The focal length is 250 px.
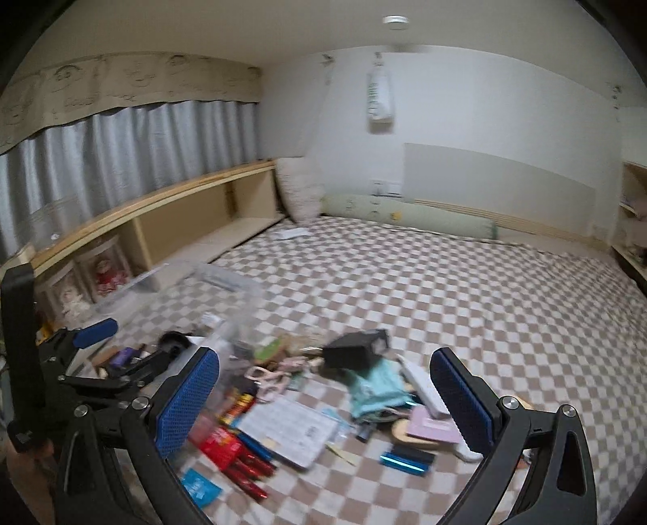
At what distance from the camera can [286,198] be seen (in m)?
1.138

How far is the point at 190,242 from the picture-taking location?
1.012 m

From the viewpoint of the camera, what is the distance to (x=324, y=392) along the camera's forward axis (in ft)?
1.440

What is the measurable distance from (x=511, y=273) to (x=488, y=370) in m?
0.501

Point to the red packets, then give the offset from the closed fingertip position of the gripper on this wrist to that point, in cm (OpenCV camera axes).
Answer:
(227, 448), offset (-15.9, 23.7, 17.7)

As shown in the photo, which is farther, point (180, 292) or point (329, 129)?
point (329, 129)

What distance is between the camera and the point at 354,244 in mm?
1002

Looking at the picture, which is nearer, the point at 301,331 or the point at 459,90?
the point at 301,331

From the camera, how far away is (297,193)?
1.114 meters

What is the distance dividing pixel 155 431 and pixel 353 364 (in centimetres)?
39.9

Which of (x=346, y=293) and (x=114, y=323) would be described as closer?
(x=114, y=323)

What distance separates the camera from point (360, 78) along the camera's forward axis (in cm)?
97.0

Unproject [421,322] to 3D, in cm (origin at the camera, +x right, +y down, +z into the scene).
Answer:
(23.9, 11.2, 59.1)

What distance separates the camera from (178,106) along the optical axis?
77.9cm

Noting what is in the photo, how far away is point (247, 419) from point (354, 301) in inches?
16.76

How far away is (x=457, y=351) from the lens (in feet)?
1.615

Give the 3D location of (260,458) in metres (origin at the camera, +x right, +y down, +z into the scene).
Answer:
(-0.103, 0.285, 0.307)

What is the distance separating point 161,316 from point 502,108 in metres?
1.541
